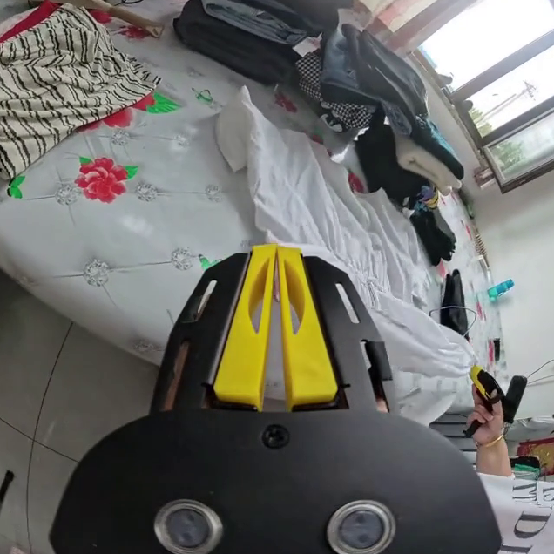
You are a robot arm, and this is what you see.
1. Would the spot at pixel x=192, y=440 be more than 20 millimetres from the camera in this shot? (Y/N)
Y.
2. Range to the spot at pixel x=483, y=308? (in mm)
Approximately 1294 millimetres.
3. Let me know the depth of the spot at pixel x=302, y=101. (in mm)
Approximately 630 millimetres.
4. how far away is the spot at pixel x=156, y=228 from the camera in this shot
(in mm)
Approximately 309 millimetres.
